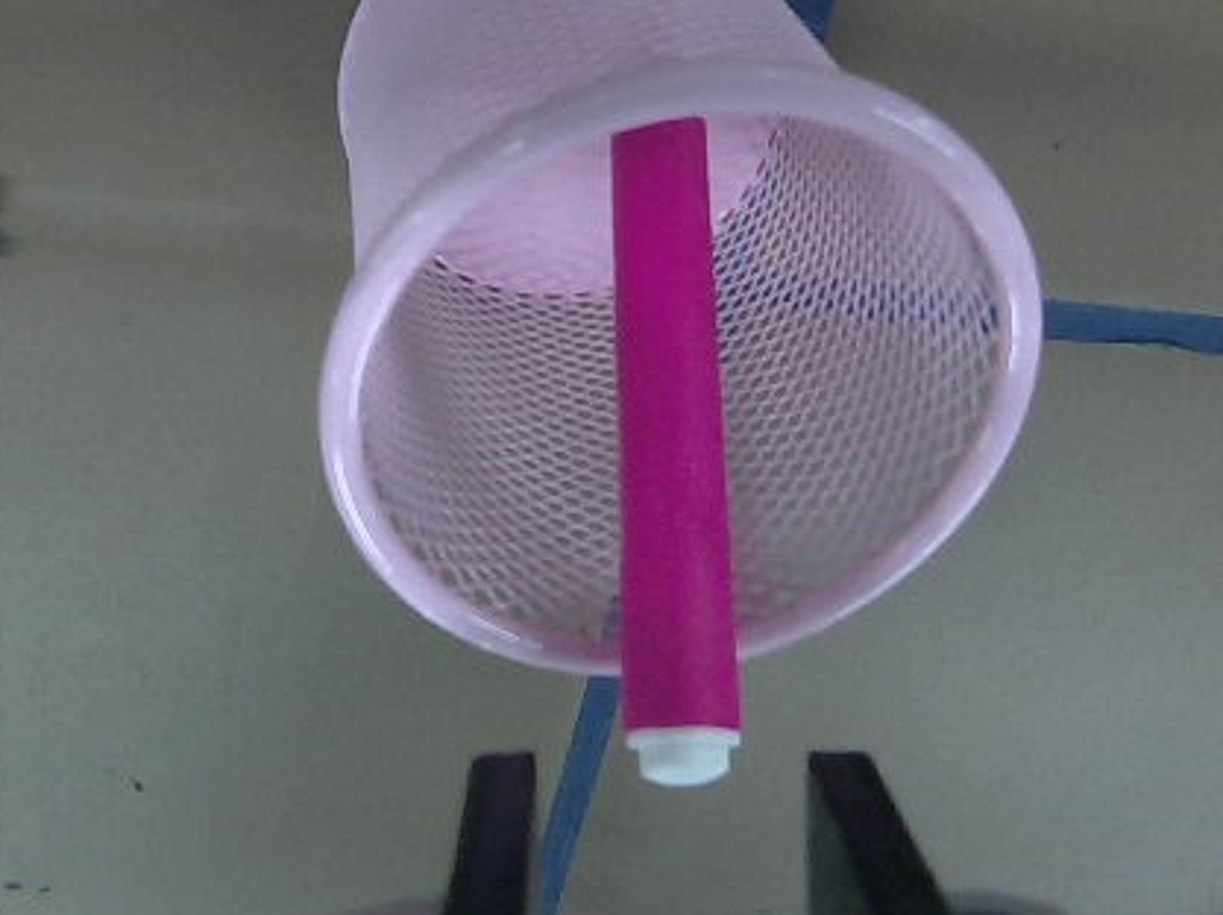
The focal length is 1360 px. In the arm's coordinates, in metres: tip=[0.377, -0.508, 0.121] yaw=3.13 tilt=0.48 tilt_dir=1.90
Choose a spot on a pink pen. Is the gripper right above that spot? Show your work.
Pink pen: at (673, 470)
Spot straight below the gripper: (603, 602)
Error right in the image ~ 0.010 m
Error up in the image ~ 0.024 m
Image right, in the arm's axes = (cos(yaw), sin(yaw)) = (cos(3.13), sin(3.13)) = (-1.000, 0.012)
Image up, in the arm's axes = (-sin(yaw), cos(yaw)) = (-0.012, -1.000)
Move = error right * image right + error up * image up = 0.010 * (-1.000, 0.012) + 0.024 * (-0.012, -1.000) = (-0.010, -0.024) m
Target = tip + move = (0.377, -0.508) + (-0.010, -0.024) = (0.367, -0.532) m
Distance to move = sqrt((-0.010)**2 + (-0.024)**2) = 0.026 m
Lined up (within 0.02 m)? 0.026 >= 0.02, so no
